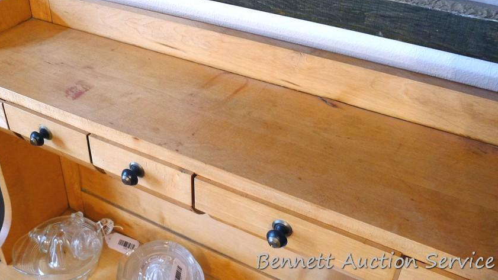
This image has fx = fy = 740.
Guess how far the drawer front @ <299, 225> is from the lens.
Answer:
Roughly 73 centimetres.
